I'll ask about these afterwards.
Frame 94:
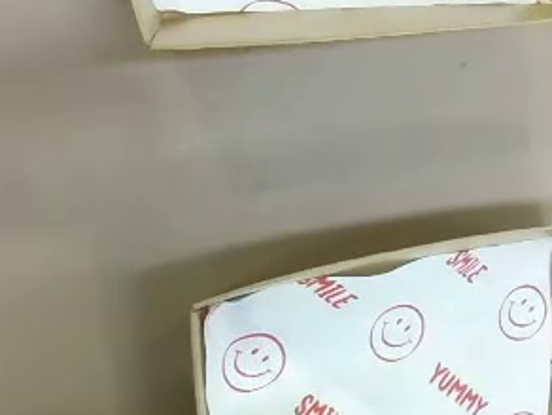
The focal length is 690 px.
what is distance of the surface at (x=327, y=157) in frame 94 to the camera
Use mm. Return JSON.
{"answer_mm": 187}
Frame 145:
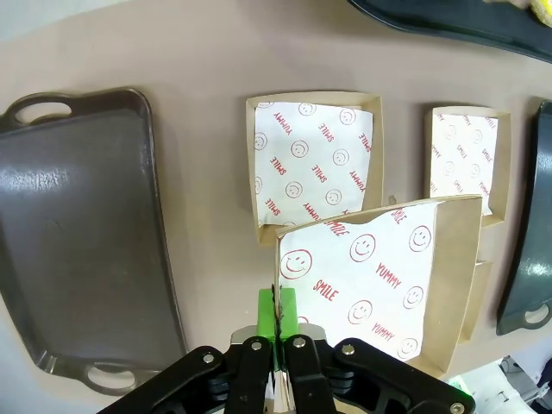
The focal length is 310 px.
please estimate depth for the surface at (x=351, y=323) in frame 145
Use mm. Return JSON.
{"answer_mm": 166}
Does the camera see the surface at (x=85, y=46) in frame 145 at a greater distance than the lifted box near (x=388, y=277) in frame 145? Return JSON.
{"answer": true}
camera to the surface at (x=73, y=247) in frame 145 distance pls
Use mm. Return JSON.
{"answer_mm": 323}
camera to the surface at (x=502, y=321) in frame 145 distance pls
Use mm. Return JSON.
{"answer_mm": 407}
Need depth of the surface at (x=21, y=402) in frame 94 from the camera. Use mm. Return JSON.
{"answer_mm": 172}
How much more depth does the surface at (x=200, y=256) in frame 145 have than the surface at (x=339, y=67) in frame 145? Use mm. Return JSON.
{"answer_mm": 47}
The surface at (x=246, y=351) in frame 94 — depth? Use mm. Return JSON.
{"answer_mm": 181}
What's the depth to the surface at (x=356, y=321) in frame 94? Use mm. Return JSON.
{"answer_mm": 193}
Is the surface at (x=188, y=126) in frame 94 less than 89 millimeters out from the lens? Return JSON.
{"answer": false}
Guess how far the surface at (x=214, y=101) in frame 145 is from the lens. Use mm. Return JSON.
{"answer_mm": 296}
